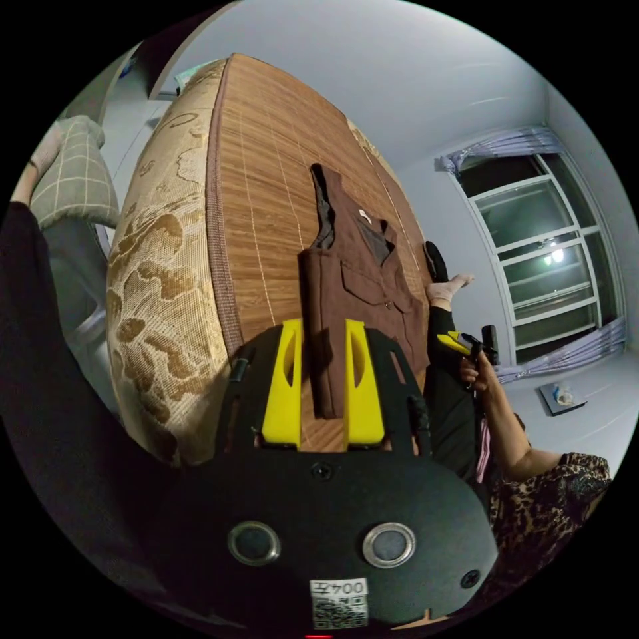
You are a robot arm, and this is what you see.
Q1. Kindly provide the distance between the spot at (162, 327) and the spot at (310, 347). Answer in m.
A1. 0.142

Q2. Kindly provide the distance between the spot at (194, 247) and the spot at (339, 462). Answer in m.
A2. 0.177

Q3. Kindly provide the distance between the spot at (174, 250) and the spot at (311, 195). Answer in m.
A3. 0.242

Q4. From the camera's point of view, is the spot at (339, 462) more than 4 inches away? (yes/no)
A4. No.

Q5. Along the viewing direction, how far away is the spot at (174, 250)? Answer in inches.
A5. 4.7

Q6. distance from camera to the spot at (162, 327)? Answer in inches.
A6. 4.4

